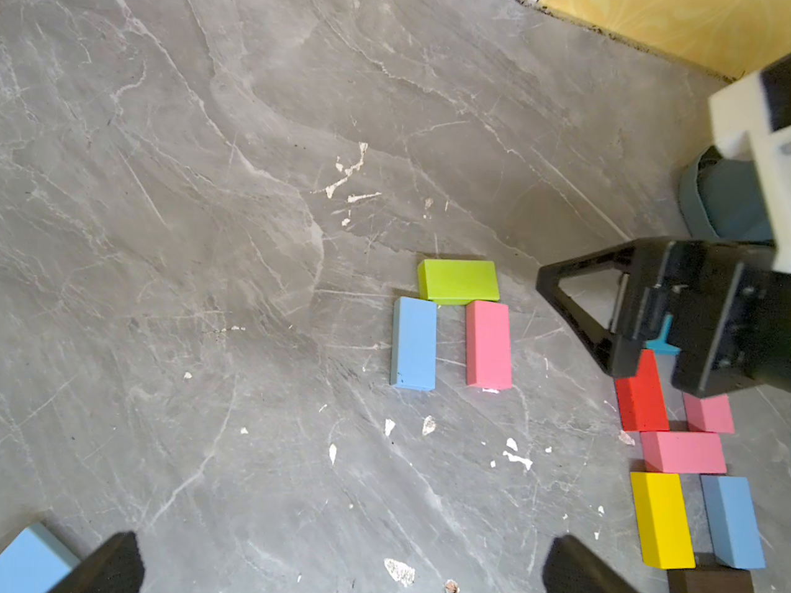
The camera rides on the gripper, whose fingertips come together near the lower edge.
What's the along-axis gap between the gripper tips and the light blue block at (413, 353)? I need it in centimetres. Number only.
19.0
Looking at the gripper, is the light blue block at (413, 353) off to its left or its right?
right
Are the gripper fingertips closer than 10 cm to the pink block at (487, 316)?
No
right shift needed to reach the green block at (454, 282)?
Yes
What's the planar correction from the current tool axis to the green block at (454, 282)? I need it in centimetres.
9.0 right; 2.9 down
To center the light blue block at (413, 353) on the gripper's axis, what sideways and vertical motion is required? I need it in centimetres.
5.5 right; 6.2 down
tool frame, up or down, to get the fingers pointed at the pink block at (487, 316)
down
